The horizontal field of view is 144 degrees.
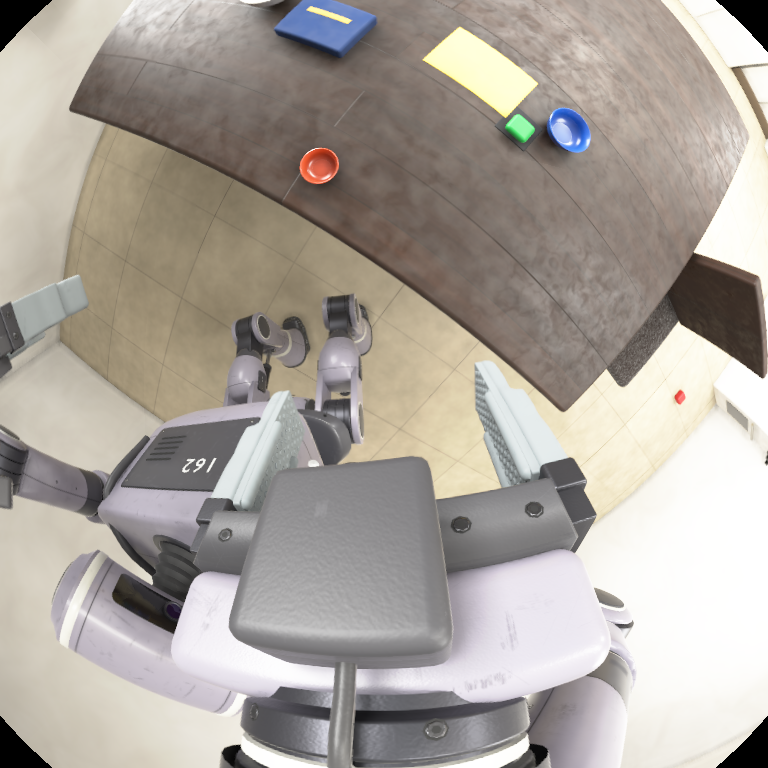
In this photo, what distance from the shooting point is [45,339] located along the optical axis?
1155mm

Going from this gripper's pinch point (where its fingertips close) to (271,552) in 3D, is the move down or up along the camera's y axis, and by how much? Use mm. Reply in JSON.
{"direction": "down", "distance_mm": 18}

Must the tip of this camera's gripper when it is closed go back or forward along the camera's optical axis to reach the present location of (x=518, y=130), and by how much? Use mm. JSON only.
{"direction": "forward", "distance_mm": 197}

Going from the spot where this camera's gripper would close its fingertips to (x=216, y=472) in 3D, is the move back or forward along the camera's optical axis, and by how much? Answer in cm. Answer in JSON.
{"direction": "forward", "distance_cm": 17.6}

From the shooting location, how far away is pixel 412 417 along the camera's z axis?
1618mm

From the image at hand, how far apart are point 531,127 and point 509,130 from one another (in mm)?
43

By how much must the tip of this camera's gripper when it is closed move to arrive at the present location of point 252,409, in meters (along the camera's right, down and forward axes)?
(-0.213, 0.033, 0.305)

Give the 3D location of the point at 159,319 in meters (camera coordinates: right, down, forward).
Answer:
(-1.206, -0.346, 1.310)

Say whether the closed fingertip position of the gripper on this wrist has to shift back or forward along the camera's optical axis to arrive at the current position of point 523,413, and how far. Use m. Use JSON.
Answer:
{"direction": "back", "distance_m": 0.052}

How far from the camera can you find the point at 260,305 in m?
1.302

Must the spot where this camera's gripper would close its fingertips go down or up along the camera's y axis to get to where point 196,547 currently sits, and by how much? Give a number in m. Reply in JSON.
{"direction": "down", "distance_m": 0.044}

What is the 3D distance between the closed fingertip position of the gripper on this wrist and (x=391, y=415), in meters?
1.462

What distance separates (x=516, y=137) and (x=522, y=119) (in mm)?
39

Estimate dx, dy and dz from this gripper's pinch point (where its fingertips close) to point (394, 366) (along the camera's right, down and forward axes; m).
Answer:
(0.050, -0.092, 1.307)

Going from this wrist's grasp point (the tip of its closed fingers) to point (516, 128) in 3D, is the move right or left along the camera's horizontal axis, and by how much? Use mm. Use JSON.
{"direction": "right", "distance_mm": 223}

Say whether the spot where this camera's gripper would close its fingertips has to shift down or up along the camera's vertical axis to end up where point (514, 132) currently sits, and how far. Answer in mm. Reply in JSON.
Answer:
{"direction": "up", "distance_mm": 433}

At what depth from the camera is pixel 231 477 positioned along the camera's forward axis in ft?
0.331

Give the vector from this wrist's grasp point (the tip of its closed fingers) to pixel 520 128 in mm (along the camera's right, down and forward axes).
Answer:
(231, -441, 195)

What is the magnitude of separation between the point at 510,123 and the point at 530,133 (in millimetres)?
39

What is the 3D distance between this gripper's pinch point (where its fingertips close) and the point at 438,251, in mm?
428
